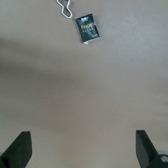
**Question:** how much distance between gripper fingers and the packet near x=86, y=28
A rough figure will do. Write numbers in words.
**Answer:** Three hundred eighty-eight millimetres

